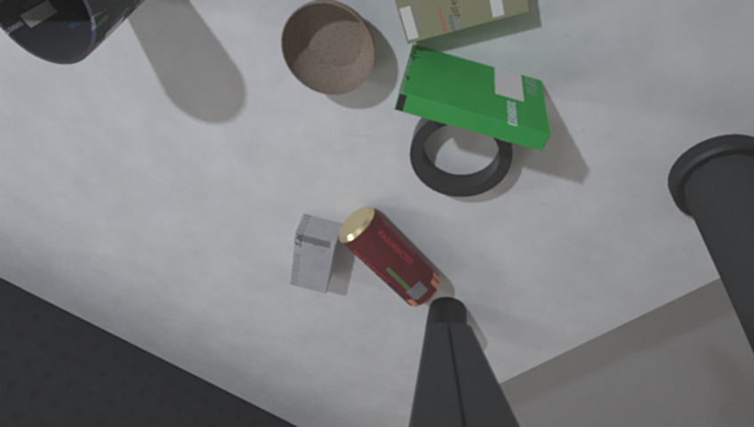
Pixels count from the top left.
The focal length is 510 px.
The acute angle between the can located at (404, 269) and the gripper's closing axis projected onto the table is 49 deg.
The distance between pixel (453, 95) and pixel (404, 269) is 0.242m.
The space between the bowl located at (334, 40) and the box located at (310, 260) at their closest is 0.184m.
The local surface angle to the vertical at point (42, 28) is 6 deg.
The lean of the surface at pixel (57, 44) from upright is 6 deg.
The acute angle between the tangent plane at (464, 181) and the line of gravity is 0 deg.
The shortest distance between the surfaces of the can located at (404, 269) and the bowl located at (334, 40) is 0.148m.
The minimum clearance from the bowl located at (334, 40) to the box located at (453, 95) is 0.028m.
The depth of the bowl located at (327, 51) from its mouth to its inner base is 0.027m.
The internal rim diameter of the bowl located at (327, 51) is 0.082m.
